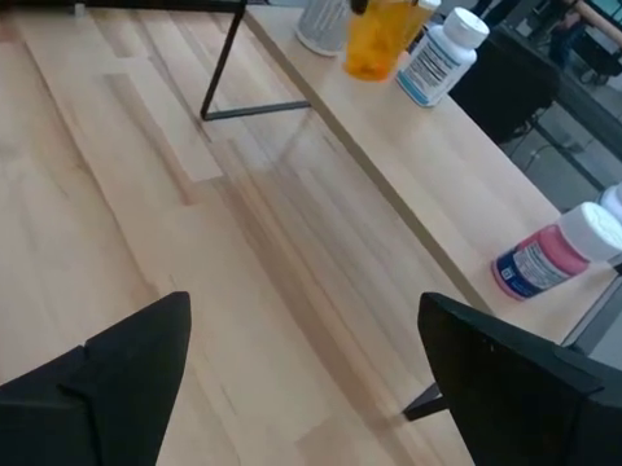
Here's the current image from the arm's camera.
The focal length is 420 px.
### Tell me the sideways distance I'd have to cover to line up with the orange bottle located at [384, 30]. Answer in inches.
3.1 inches to the right

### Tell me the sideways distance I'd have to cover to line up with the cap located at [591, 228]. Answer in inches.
7.7 inches to the right

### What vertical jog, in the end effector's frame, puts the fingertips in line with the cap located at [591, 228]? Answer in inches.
1.3 inches down

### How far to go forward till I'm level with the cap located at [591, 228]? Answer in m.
0.155 meters

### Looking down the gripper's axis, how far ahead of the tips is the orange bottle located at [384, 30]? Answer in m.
0.269 meters

